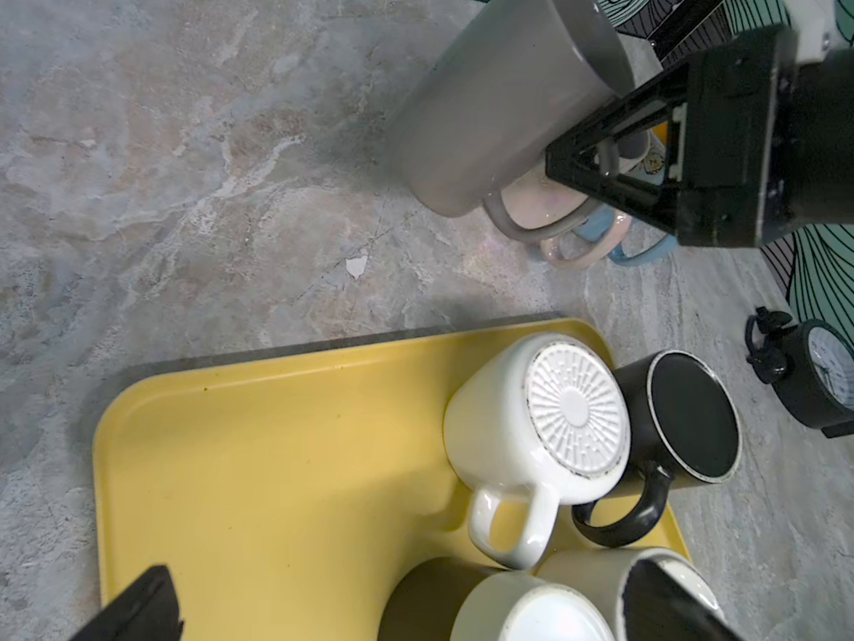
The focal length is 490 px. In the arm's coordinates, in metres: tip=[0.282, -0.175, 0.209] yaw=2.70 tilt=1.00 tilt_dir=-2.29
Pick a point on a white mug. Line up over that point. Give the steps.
White mug: pixel (537, 429)
Going straight down, the gripper lands at: (247, 581)
Gap right in the image ≈ 0.129 m
Gap up in the image ≈ 0.066 m
Image right, in the arm's axes = (cos(yaw), sin(yaw)) = (cos(2.70), sin(2.70)) = (-0.904, 0.427)
Image up, in the arm's axes = (-sin(yaw), cos(yaw)) = (-0.427, -0.904)
Move = gap right · image right + gap up · image up = 0.129 · (-0.904, 0.427) + 0.066 · (-0.427, -0.904) = (-0.145, -0.005) m
Target = tip + move = (0.282, -0.175) + (-0.145, -0.005) = (0.137, -0.180) m
Length of the move = √((-0.145)² + (-0.005)²) = 0.145 m
Already lined up (within 0.02 m)? 0.145 ≥ 0.02, so no
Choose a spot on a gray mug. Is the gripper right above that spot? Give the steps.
Gray mug: pixel (532, 65)
Going straight down, the gripper lands at: (247, 581)
Gap right in the image ≈ 0.076 m
Gap up in the image ≈ 0.194 m
Image right, in the arm's axes = (cos(yaw), sin(yaw)) = (cos(2.70), sin(2.70)) = (-0.904, 0.427)
Image up, in the arm's axes = (-sin(yaw), cos(yaw)) = (-0.427, -0.904)
Move = gap right · image right + gap up · image up = 0.076 · (-0.904, 0.427) + 0.194 · (-0.427, -0.904) = (-0.152, -0.143) m
Target = tip + move = (0.282, -0.175) + (-0.152, -0.143) = (0.130, -0.318) m
Length of the move = √((-0.152)² + (-0.143)²) = 0.209 m
Lined up (within 0.02 m)? 0.209 ≥ 0.02, so no
